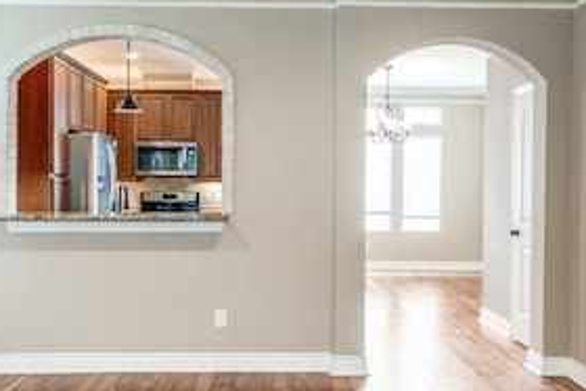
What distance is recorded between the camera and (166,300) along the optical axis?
4302 mm

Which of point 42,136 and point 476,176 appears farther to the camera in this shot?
point 476,176

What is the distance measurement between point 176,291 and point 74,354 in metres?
0.80

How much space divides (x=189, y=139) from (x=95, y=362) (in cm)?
413

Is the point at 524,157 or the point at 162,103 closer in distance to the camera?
the point at 524,157

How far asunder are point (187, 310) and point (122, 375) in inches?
23.2

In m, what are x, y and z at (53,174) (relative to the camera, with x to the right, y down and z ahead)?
(-2.01, -0.19, 5.26)

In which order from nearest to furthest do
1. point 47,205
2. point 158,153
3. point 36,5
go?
point 36,5 → point 47,205 → point 158,153

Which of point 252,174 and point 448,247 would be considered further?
point 448,247

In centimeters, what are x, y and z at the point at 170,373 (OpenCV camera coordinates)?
(-82, 118, 430)

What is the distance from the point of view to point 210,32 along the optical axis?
4.19m

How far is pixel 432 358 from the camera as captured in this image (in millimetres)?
4761

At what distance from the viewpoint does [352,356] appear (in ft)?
14.0

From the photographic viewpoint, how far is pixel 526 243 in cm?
506

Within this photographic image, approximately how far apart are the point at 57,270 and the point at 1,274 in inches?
14.6

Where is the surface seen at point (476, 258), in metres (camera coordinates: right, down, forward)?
(2.63, 0.88, 9.14)

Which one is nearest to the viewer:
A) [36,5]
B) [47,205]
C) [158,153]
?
[36,5]

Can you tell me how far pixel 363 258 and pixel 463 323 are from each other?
2.24m

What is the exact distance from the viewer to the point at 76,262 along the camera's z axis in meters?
4.26

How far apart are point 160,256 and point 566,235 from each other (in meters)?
2.72

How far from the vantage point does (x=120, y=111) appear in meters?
7.08

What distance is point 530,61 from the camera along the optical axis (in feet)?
13.8

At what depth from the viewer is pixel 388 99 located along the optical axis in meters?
8.76
